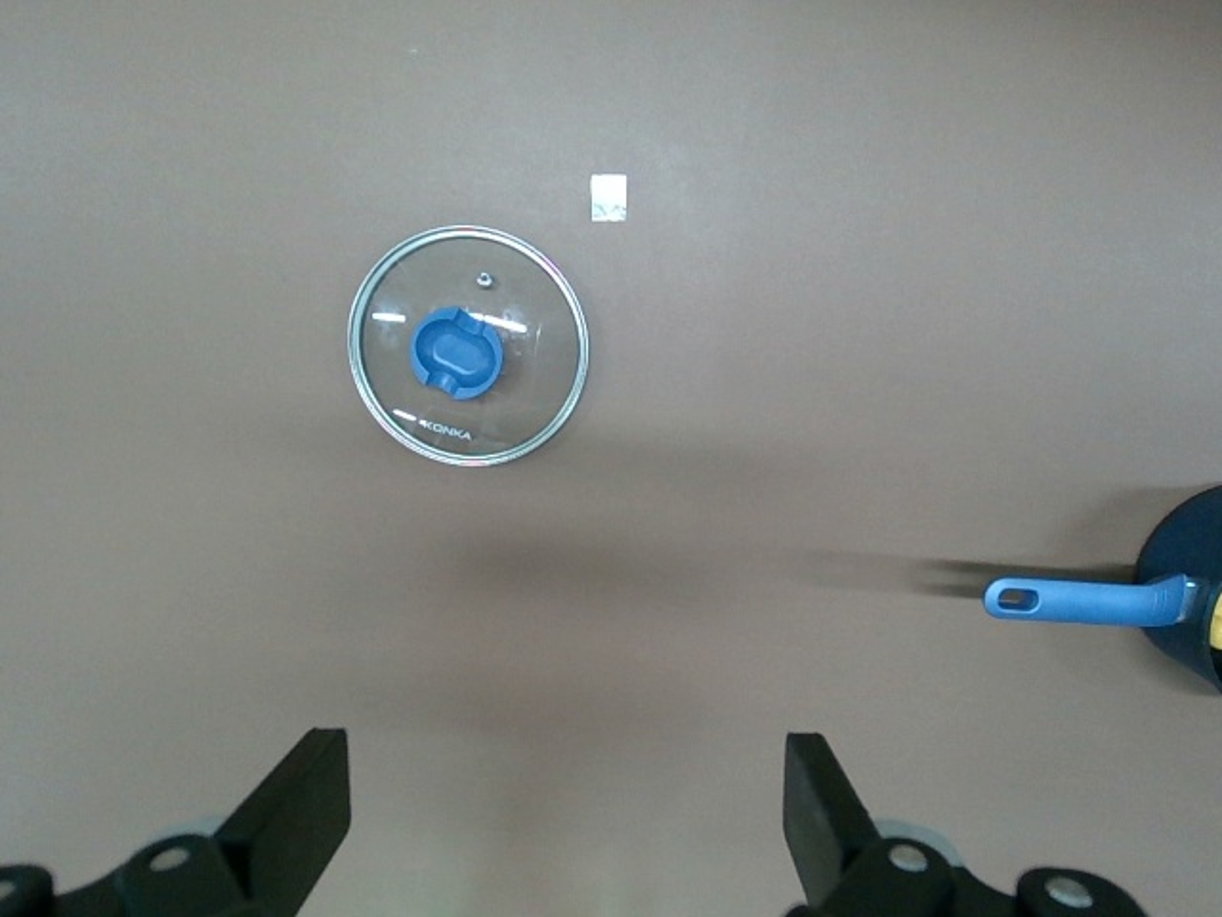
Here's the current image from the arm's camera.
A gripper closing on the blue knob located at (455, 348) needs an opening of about 6.3 centimetres.
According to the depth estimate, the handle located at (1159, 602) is 51.5 centimetres from the camera.
